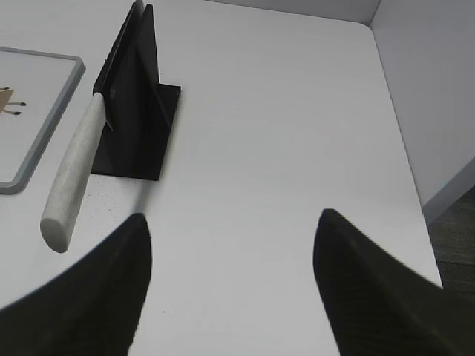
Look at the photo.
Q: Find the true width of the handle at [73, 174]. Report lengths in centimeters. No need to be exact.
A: I'd put it at 2 centimeters.
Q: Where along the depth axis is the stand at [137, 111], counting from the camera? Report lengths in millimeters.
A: Close to 400 millimeters.
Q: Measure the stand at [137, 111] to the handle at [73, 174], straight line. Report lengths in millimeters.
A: The distance is about 149 millimeters.
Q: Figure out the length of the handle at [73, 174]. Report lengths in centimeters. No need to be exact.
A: Maybe 13 centimeters.
